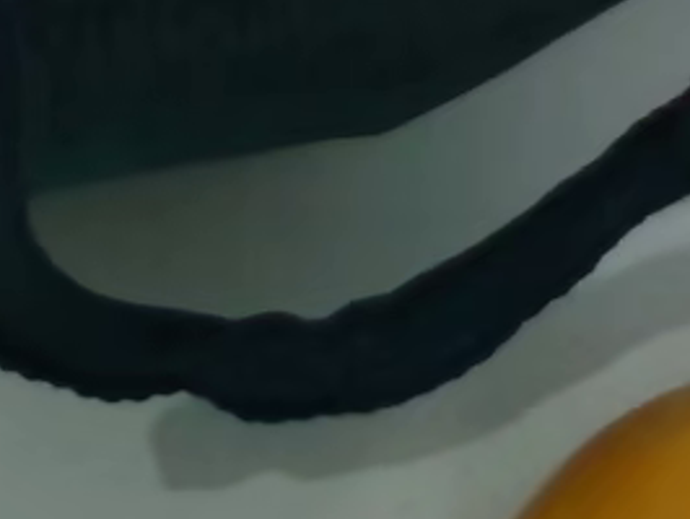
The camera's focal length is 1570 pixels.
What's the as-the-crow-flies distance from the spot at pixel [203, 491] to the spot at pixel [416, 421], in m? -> Approximately 0.034 m.
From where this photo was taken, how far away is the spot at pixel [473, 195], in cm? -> Estimated at 25.8 cm.
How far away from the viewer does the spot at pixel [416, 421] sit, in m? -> I'd estimate 0.232 m.
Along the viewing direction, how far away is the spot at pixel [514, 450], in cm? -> Maybe 23.2 cm.
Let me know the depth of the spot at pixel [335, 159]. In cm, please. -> Roughly 25.8 cm.
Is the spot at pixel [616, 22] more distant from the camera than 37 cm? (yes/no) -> No
